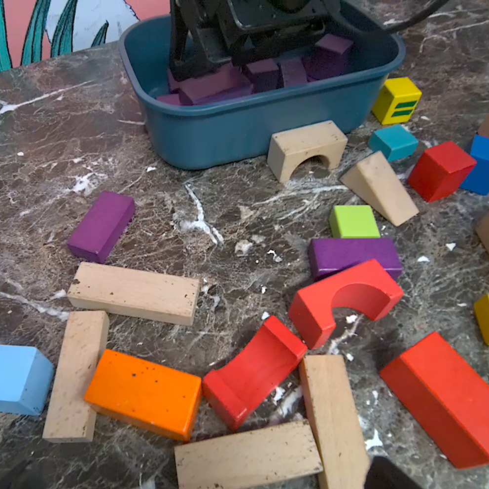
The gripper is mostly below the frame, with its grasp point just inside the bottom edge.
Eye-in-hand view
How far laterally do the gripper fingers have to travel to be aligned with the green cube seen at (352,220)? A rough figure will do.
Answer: Right: 5 inches
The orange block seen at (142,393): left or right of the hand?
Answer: Left
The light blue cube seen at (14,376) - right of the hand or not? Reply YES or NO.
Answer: NO
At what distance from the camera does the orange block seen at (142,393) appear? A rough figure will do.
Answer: 7 inches
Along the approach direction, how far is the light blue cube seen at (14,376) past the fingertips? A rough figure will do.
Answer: 3 inches
